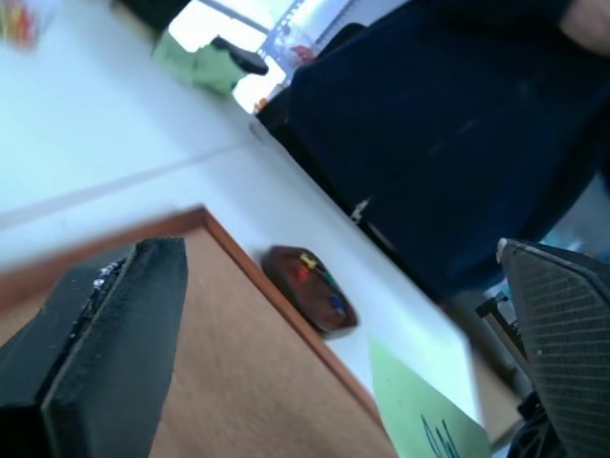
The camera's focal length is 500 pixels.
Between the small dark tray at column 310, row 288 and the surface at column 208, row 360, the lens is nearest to the surface at column 208, row 360.
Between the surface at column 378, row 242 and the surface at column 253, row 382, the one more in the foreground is the surface at column 253, row 382.
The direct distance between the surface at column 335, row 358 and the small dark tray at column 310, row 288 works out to 69 mm.
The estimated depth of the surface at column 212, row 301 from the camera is 314 mm.
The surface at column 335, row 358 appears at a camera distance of 376 mm.
